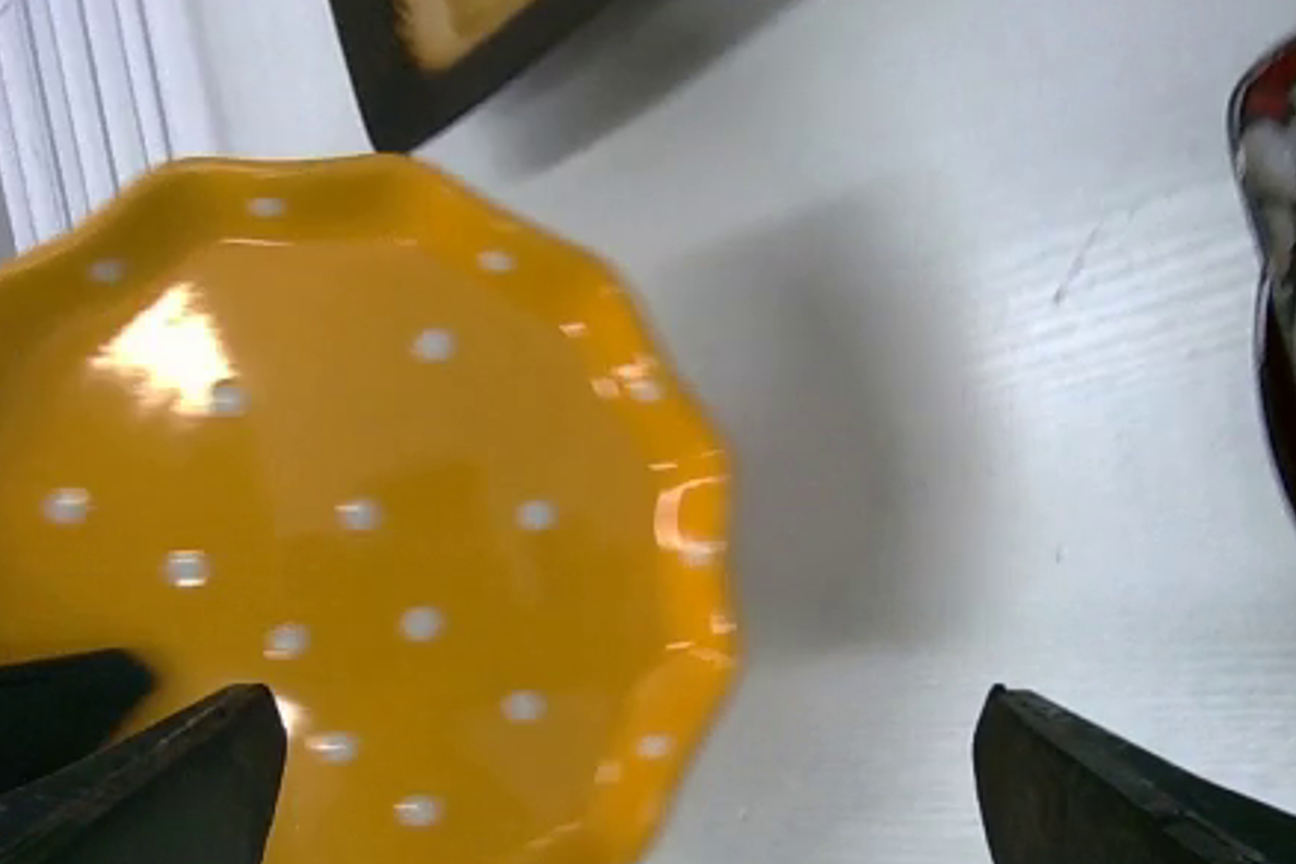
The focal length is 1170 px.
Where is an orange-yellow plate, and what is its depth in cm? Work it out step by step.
Location: (318, 433)
Opposite edges: (22, 261), (642, 845)
Apparent size = sqrt((642 - 22)^2 + (845 - 261)^2) = 852 px
True size: about 19.4 cm
Depth = focal length * true size / apparent size = 1170 * 19.4 / 852 = 26.6 cm
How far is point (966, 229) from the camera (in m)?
0.32
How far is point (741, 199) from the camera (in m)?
0.36
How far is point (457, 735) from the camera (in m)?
0.28
